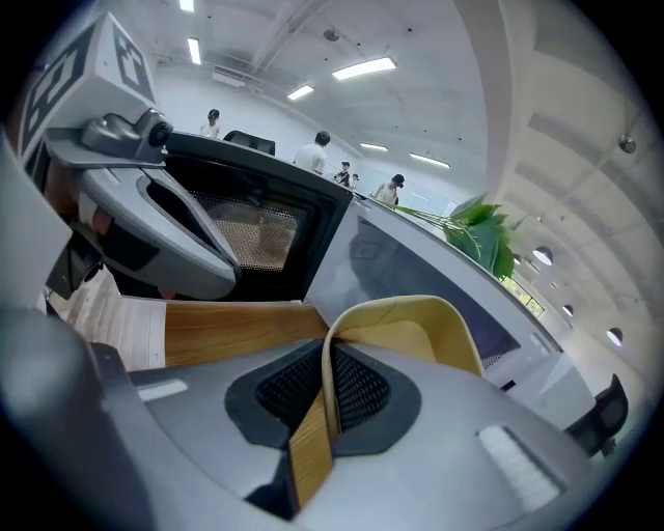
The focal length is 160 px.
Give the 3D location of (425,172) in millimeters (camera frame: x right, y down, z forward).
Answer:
(2972, -2822, 4100)

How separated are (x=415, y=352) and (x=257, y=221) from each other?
0.785 ft

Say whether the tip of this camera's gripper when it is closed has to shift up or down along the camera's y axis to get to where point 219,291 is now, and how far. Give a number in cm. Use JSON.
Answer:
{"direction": "up", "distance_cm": 3.5}

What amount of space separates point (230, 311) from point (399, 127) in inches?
215.67

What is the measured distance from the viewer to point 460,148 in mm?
2788

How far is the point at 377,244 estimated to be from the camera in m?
0.399

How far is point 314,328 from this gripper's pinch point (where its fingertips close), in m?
0.209

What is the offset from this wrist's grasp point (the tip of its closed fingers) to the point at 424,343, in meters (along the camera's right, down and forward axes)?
(0.092, 0.022, 0.015)

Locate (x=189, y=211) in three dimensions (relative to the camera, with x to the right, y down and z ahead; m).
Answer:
(-0.100, -0.036, 0.085)

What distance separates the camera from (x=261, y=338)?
0.234m

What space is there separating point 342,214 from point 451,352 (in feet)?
0.729

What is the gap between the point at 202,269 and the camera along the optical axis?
2.62 inches

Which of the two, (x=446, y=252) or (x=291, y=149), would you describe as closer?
(x=446, y=252)

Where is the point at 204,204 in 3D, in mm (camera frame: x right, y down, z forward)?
(-153, -70, 153)

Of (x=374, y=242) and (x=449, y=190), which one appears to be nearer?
(x=374, y=242)

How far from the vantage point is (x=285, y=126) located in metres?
3.644

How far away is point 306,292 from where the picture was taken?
31.9 cm

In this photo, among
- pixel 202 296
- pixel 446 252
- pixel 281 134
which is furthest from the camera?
pixel 281 134

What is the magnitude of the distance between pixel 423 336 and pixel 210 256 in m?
0.174

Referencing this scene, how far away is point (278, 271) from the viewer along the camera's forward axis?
26.9 centimetres

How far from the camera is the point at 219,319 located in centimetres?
21.8

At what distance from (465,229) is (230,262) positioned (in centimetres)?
30.9

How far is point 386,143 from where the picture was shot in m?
4.399

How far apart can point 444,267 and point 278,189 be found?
21.6 centimetres

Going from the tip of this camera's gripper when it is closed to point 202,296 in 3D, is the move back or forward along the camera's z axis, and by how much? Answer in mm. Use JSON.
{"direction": "back", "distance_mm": 32}

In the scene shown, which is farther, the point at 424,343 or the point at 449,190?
the point at 449,190

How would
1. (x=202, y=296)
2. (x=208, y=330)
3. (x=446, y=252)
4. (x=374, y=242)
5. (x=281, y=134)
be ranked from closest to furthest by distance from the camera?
(x=202, y=296) < (x=446, y=252) < (x=208, y=330) < (x=374, y=242) < (x=281, y=134)
